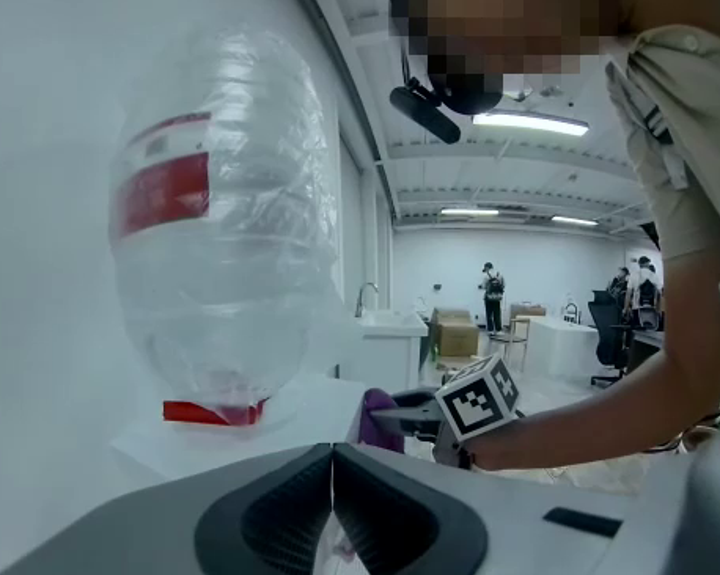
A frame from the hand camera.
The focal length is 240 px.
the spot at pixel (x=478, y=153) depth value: 107.5 inches
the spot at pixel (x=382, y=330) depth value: 50.2 inches
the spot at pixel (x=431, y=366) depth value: 109.5 inches
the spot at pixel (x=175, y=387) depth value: 6.9 inches
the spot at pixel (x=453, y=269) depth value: 172.2 inches
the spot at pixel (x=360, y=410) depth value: 12.4 inches
